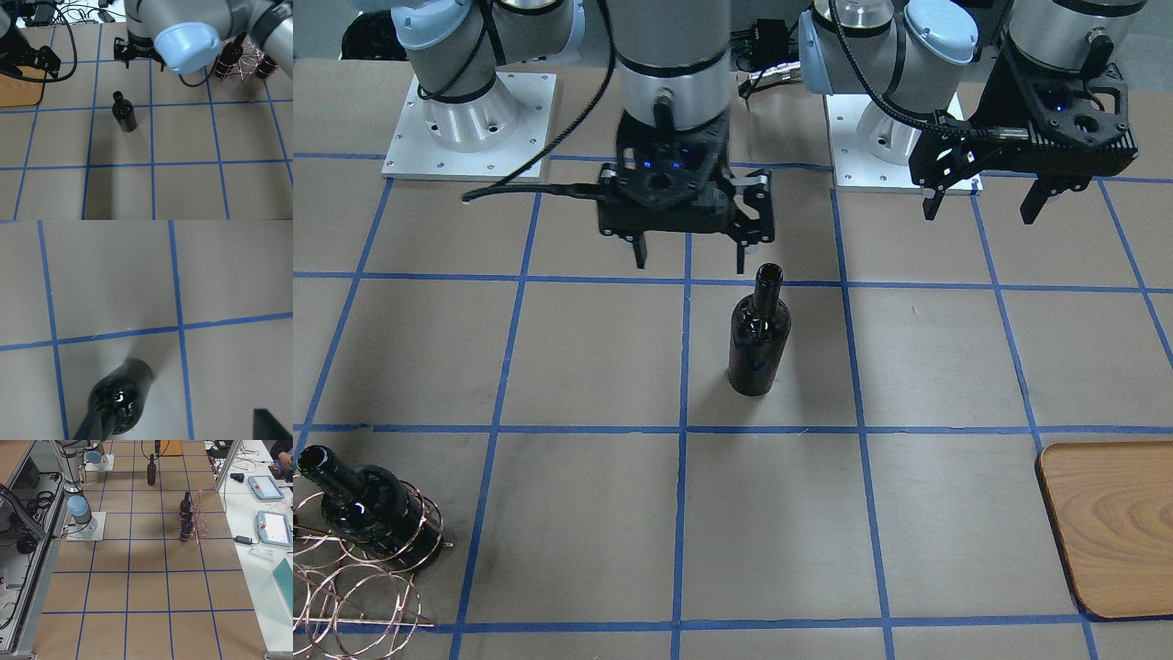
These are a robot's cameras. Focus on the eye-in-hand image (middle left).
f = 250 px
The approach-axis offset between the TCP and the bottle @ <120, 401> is 13 centimeters.
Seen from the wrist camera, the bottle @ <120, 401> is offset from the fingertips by 6 centimeters to the left.
